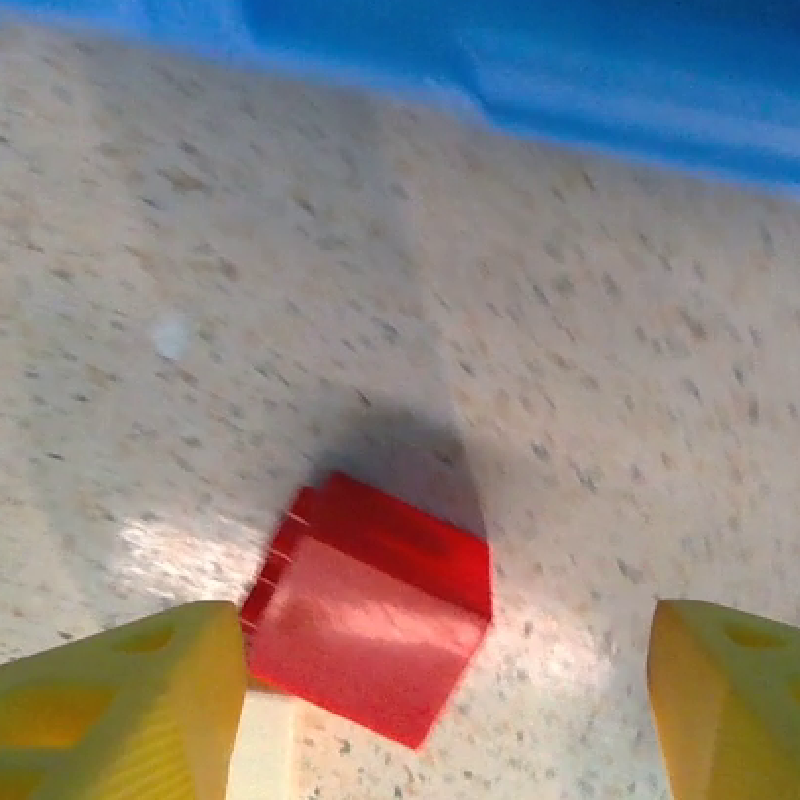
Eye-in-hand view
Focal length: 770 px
> Should a centred tool travel away from or towards the right side of the frame to grab the blue tray at (628, 93)?
(1) towards
(2) away from
1
> If you read the photo like a line of Hebrew text, does the blue tray at (628, 93) come after or before the middle?
(1) after
(2) before
2
